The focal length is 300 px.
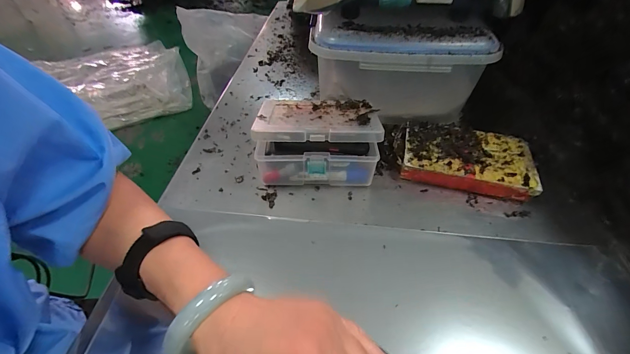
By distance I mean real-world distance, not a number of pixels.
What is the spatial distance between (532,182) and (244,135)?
470 mm

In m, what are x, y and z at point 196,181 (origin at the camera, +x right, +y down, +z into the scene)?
(-0.193, 0.007, 0.489)

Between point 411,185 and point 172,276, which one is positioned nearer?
point 172,276

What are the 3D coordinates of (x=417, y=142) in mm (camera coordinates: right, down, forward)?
(165, -56, 481)

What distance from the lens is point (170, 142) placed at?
1.65 meters

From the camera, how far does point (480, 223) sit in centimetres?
41.3

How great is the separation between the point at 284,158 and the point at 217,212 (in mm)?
129

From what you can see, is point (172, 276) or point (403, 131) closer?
point (172, 276)

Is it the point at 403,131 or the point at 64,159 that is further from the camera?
the point at 403,131

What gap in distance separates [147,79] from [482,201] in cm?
199.6

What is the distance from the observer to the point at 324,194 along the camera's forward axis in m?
0.46

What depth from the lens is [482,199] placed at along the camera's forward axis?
44.1 cm

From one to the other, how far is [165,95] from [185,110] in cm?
15.4

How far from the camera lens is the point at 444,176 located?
1.453 ft

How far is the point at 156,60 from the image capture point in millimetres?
2237

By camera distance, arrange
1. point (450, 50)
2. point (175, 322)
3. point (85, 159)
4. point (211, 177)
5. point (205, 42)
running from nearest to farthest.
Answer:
1. point (175, 322)
2. point (85, 159)
3. point (450, 50)
4. point (211, 177)
5. point (205, 42)

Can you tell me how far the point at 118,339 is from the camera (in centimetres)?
39.4

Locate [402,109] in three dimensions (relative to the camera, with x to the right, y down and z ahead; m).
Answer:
(0.159, -0.122, 0.541)

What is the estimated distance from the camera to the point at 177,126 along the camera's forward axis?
1744mm

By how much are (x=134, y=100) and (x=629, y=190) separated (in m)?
2.00

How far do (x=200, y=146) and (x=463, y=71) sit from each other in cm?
45.7

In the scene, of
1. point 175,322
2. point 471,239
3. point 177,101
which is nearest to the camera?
point 175,322

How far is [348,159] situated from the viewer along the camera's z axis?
1.390ft
